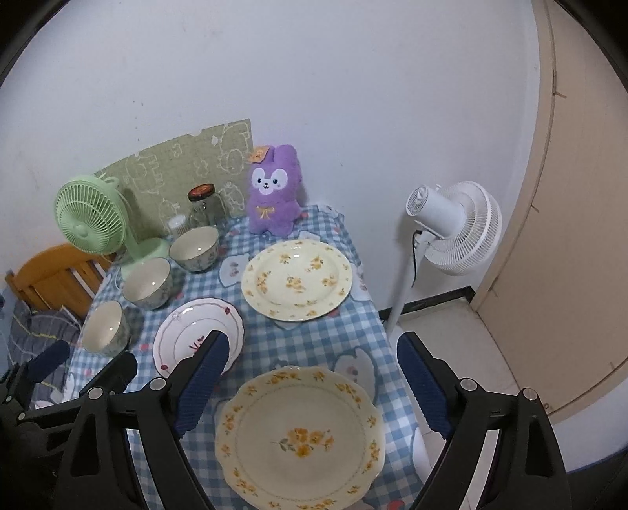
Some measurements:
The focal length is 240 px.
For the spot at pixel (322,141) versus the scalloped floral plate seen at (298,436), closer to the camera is the scalloped floral plate seen at (298,436).
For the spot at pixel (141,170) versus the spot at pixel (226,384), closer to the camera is the spot at pixel (226,384).
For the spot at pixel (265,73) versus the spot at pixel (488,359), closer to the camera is the spot at pixel (265,73).
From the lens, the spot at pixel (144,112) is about 39.7cm away.
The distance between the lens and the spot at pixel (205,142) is 50.7cm.
